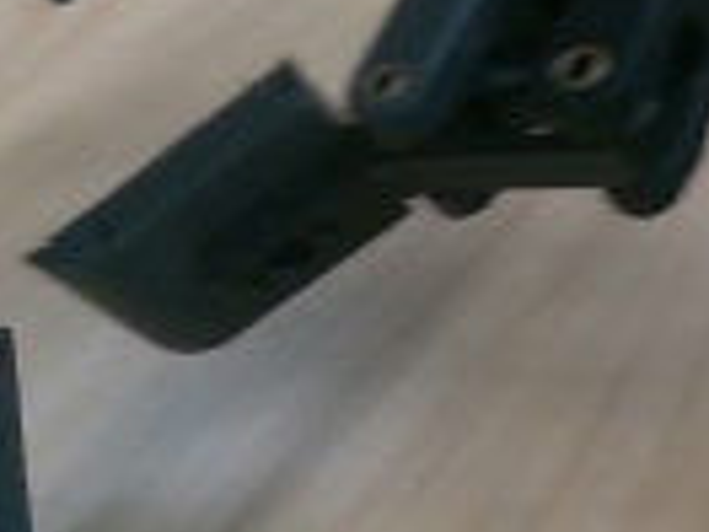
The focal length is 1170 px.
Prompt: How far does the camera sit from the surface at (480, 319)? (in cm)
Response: 28.4 cm, roughly.

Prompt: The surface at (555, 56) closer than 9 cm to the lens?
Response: no

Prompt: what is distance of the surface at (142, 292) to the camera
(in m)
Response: Around 0.136 m.

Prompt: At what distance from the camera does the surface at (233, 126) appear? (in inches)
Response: It's roughly 5.2 in from the lens.

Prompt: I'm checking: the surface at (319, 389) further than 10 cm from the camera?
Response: yes

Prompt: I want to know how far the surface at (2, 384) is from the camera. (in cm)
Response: Around 9.1 cm.

